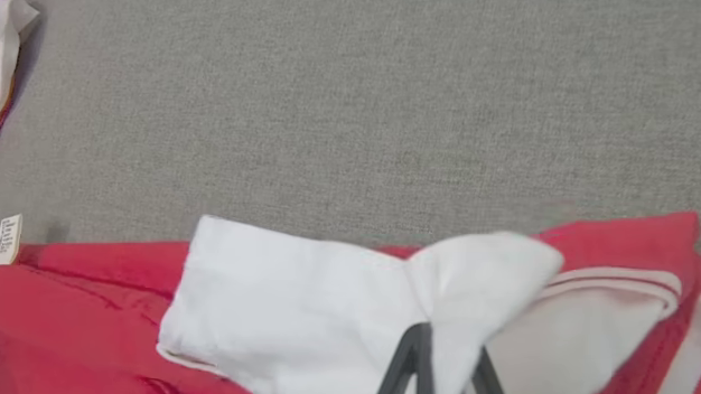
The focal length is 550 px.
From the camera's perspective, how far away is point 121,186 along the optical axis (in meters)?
0.325

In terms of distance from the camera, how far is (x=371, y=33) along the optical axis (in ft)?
0.825

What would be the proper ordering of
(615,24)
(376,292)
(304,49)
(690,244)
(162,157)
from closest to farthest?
(376,292)
(690,244)
(615,24)
(304,49)
(162,157)

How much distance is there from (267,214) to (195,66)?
110 millimetres

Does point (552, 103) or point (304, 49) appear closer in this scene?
point (552, 103)

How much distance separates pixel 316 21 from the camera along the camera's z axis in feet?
0.902

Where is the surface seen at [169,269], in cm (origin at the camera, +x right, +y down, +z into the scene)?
(-8.5, 3.5, 27.4)

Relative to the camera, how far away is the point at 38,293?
29.1 cm

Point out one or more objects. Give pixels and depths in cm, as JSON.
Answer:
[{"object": "white sleeve", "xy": [276, 320], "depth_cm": 14.1}]

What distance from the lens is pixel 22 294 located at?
0.296 m

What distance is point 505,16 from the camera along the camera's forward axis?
21.4 centimetres

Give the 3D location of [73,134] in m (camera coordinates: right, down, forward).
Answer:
(-0.169, -0.036, 0.376)

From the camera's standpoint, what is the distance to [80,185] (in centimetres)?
35.2

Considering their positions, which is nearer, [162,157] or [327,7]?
[327,7]

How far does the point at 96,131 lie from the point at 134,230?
0.085 m

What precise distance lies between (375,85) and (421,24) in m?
0.031

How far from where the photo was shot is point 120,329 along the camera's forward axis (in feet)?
0.851

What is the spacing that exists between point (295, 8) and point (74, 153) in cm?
17.4
